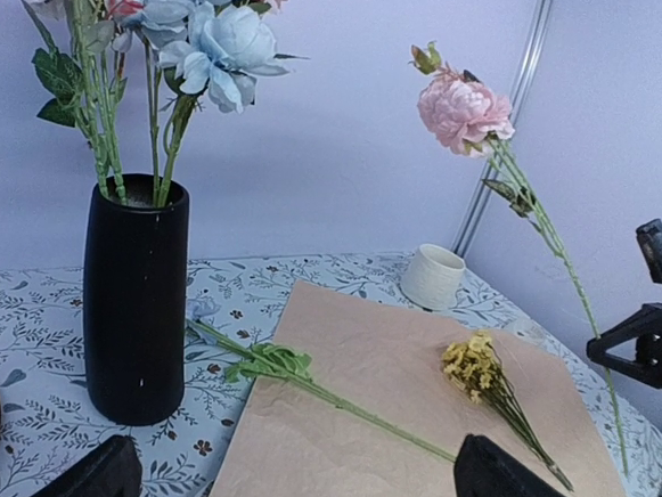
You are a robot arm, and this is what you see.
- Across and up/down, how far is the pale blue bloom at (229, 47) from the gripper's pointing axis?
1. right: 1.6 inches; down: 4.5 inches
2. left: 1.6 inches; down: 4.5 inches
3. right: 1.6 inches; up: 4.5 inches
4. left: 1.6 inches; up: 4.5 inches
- 4
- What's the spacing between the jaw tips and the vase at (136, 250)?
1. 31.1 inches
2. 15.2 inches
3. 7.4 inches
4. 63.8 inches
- 3
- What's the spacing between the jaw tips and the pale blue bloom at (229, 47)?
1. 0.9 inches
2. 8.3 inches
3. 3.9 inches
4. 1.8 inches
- 2
